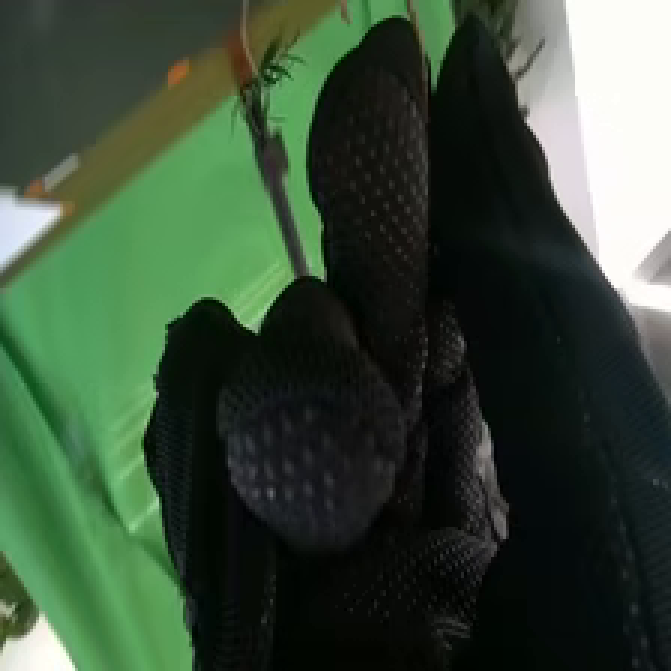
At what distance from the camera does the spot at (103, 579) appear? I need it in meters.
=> Depth: 1.221m.
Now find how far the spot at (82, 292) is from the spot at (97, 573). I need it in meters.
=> About 0.577m, straight-line.
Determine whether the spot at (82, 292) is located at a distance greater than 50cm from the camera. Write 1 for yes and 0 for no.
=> 1
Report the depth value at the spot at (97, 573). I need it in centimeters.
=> About 121.0cm.
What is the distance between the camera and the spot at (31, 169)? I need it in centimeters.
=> About 23.2cm from the camera.
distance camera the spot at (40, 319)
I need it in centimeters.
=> The spot at (40, 319) sits about 108.2cm away.
